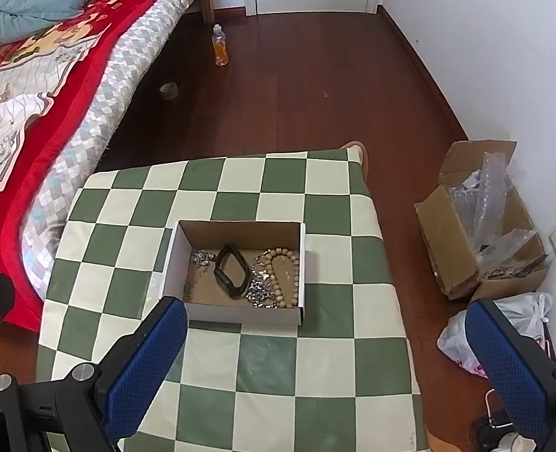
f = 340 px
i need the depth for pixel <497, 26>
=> Approx. 78.6 cm
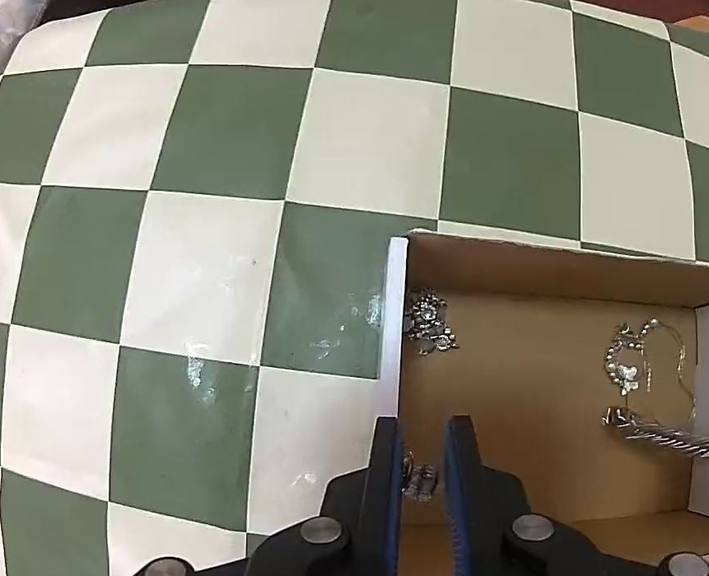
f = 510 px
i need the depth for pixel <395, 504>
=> Approx. 8.3 cm
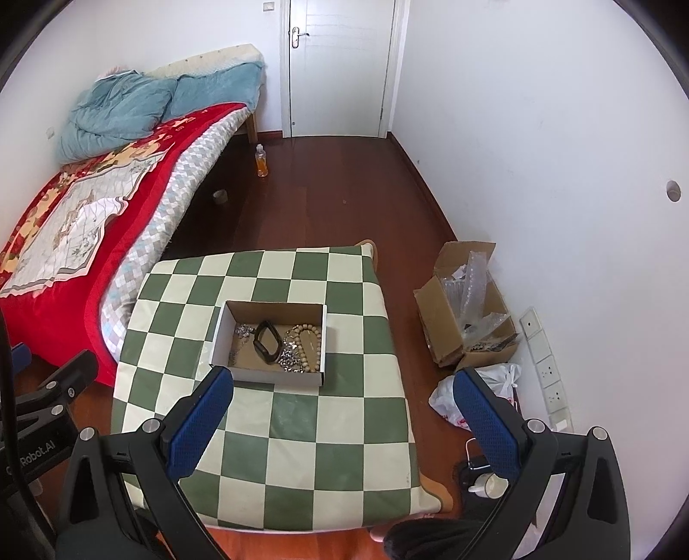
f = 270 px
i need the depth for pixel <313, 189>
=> Approx. 155.4 cm
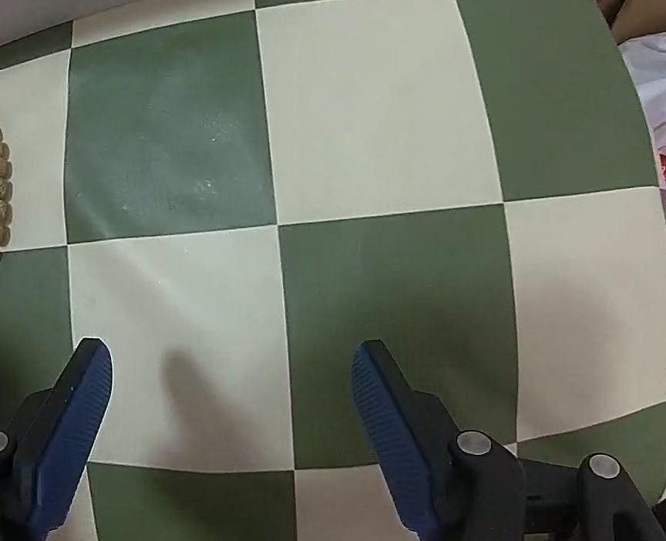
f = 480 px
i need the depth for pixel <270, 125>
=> Approx. 15.2 cm
